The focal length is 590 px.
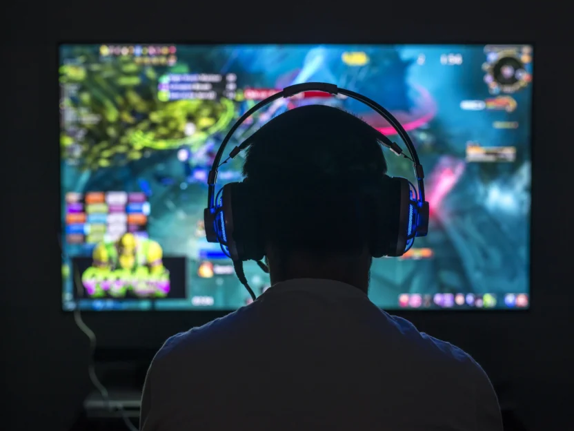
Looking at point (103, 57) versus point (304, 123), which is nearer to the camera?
point (304, 123)

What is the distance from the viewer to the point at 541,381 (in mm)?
2570

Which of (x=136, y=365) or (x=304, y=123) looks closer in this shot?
(x=304, y=123)

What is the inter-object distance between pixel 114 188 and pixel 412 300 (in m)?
1.28

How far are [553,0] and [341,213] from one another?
84.6 inches

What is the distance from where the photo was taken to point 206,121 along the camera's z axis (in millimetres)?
2349

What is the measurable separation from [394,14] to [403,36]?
0.10 m

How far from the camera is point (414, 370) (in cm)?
76

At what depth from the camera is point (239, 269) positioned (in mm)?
1182

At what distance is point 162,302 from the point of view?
239 cm

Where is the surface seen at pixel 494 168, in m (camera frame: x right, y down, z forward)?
(0.84, -0.19, 2.38)

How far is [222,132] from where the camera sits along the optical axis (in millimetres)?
2350

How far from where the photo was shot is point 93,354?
2.37 meters

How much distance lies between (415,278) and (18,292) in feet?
5.51

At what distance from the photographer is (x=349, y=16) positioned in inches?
101

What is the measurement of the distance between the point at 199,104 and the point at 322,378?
1.78 meters

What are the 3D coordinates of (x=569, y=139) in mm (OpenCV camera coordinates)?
(1222, -327, 2549)

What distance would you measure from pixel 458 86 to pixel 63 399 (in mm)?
2124

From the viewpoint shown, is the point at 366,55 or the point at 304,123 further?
the point at 366,55

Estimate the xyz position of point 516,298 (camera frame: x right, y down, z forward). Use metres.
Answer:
(0.94, 0.34, 2.41)

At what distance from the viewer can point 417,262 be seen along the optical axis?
7.80ft
